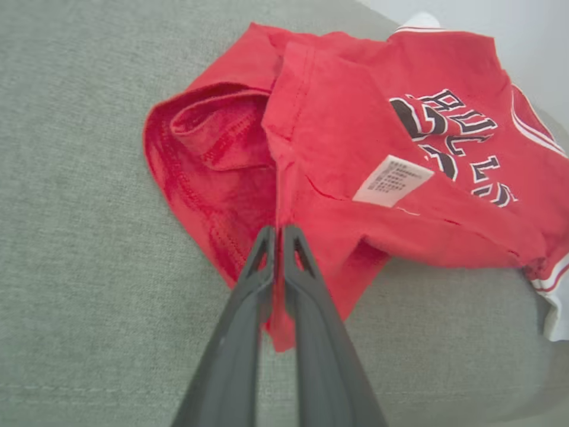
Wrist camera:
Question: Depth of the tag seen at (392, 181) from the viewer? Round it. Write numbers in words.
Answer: Fifteen centimetres

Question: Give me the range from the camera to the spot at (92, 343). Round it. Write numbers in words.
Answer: Twelve centimetres

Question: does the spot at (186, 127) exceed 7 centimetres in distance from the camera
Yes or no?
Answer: Yes

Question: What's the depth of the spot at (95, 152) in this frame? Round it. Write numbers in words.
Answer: Fourteen centimetres

